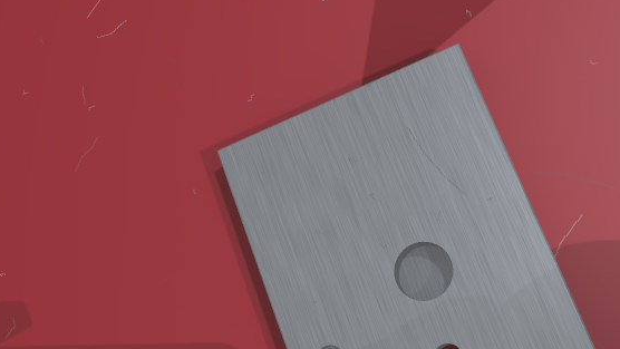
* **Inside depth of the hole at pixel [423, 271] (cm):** 0.8
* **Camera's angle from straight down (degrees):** 21
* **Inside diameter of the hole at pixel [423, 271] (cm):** 1.6
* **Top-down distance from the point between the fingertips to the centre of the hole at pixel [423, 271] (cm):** 2.8
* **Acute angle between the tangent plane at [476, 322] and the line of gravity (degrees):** 90
